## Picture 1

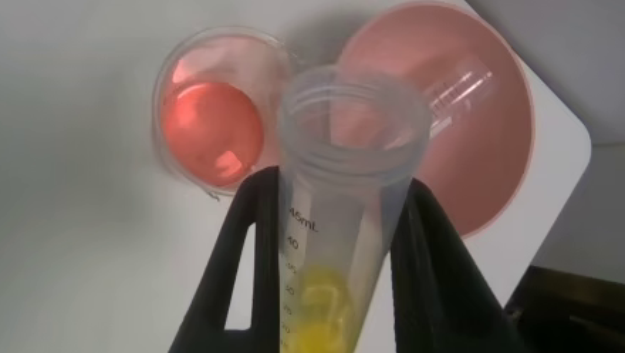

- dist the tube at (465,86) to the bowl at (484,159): 0.054 m.
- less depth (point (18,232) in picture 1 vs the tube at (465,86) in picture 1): Point (18,232) in picture 1.
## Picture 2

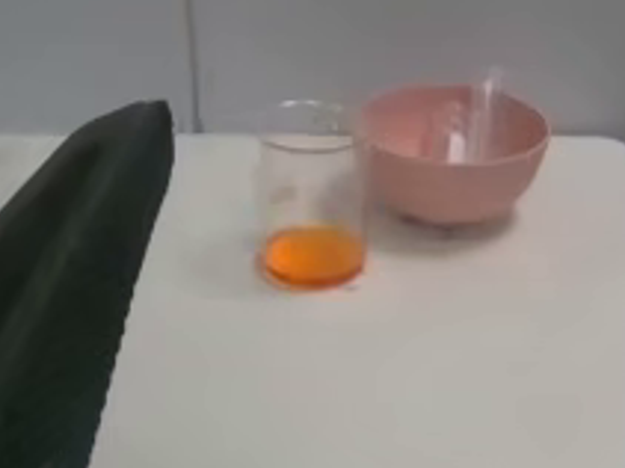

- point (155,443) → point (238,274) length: 0.167 m.
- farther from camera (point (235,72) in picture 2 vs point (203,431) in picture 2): Point (235,72) in picture 2.
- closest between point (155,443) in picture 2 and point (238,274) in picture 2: Point (155,443) in picture 2.
